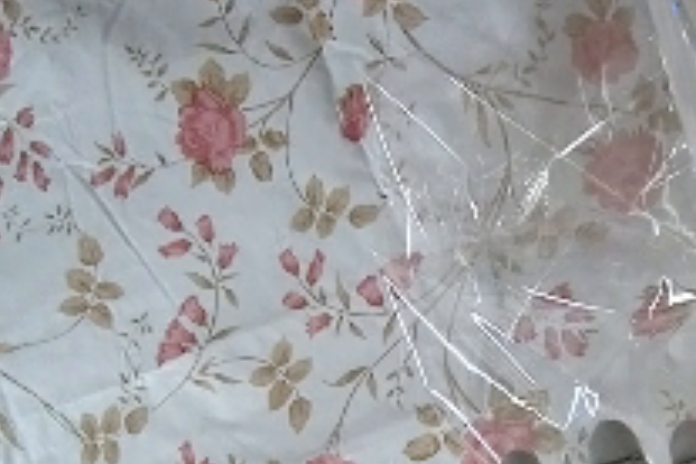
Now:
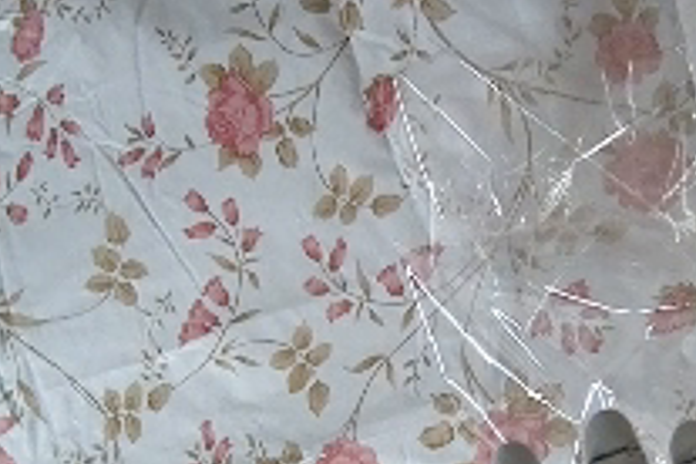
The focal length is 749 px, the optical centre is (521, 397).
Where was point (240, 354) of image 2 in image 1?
[219, 373]
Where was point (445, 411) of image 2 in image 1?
[429, 423]
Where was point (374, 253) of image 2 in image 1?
[353, 265]
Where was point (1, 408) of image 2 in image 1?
out of view
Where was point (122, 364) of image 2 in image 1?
[99, 388]
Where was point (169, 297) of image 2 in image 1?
[145, 317]
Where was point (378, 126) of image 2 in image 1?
[353, 136]
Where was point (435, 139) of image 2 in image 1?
[410, 146]
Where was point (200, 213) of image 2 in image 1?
[174, 231]
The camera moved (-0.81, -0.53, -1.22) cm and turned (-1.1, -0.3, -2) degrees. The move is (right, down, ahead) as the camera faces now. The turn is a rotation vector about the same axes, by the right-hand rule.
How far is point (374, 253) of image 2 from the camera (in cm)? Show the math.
Match in image 1: (353, 265)
Lens distortion: small, but non-square pixels can throw off triangulation
Depth ≈ 59.9 cm
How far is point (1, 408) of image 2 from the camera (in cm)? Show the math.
Match in image 1: out of view, so can't triangulate
Depth ≈ 62.9 cm
